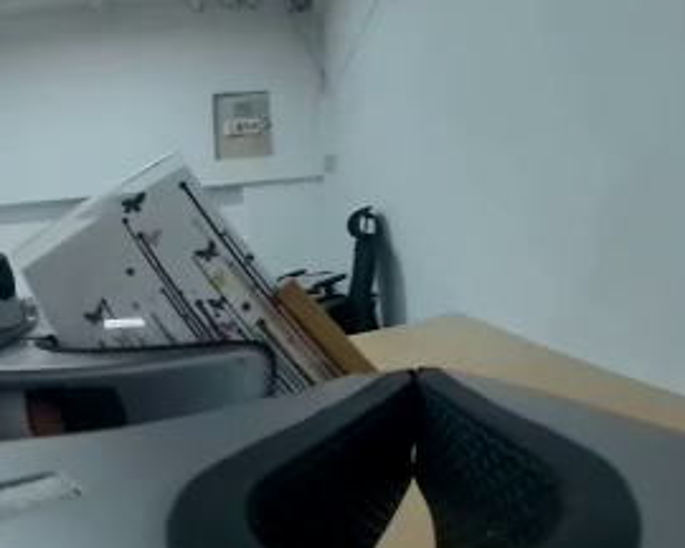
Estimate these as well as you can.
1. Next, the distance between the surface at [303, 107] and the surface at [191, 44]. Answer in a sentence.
The actual distance between the surface at [303, 107] and the surface at [191, 44] is close to 101 centimeters.
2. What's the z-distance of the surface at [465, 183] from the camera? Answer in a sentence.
The distance from the camera to the surface at [465, 183] is 103 centimeters.
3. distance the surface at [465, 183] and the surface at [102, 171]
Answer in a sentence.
The segment joining the surface at [465, 183] and the surface at [102, 171] has a length of 271 centimeters.
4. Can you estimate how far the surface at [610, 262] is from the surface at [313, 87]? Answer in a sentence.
A straight line from the surface at [313, 87] to the surface at [610, 262] would be 274 centimeters long.
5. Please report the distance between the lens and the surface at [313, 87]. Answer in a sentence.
The depth of the surface at [313, 87] is 280 centimeters.
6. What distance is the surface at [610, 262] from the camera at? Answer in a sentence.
The picture puts the surface at [610, 262] at a depth of 58 centimeters.
